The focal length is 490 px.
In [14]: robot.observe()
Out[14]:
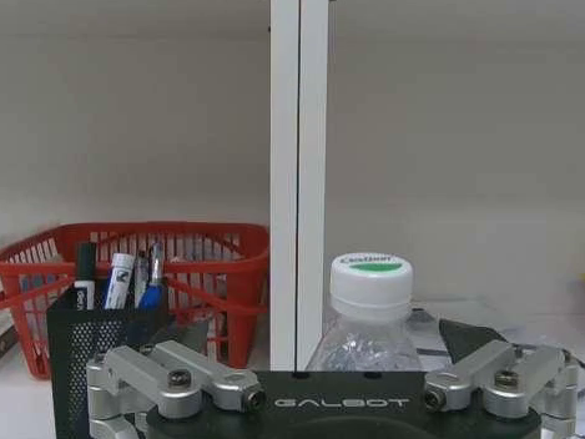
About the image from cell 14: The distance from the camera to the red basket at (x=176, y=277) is 0.412 metres.
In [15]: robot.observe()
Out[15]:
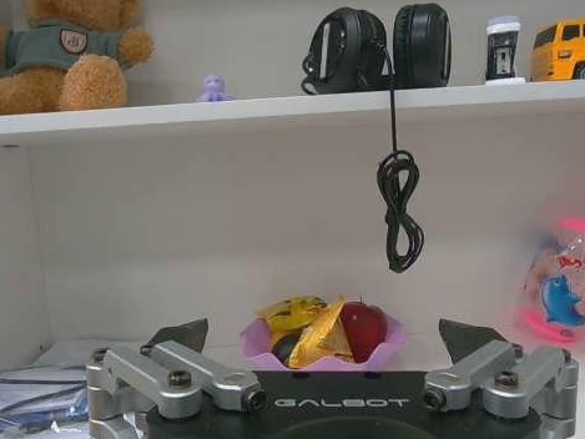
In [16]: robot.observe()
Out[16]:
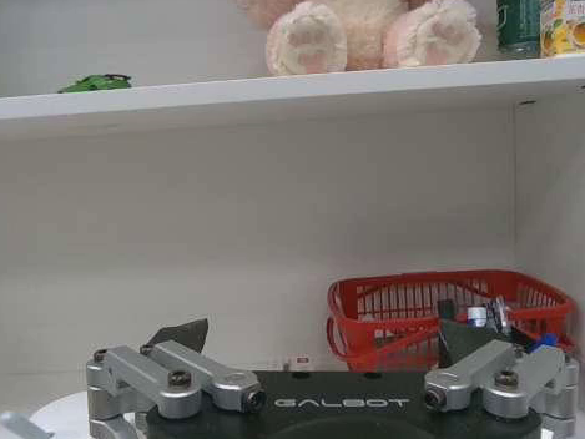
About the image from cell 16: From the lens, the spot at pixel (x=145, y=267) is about 0.671 metres away.
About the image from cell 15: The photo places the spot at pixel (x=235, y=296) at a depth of 0.758 metres.
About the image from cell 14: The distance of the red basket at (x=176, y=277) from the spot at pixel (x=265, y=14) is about 0.244 metres.
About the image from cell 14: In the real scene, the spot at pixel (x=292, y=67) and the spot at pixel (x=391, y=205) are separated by 0.298 metres, point to point.
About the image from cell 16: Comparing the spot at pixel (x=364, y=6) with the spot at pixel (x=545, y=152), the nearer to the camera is the spot at pixel (x=364, y=6).
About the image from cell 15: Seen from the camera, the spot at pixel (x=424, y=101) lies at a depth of 0.489 metres.
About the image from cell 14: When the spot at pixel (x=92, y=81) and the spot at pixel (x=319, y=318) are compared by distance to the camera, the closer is the spot at pixel (x=319, y=318).
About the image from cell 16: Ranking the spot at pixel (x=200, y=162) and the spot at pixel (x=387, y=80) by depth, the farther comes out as the spot at pixel (x=200, y=162).
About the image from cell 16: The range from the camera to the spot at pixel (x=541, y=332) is 0.486 metres.
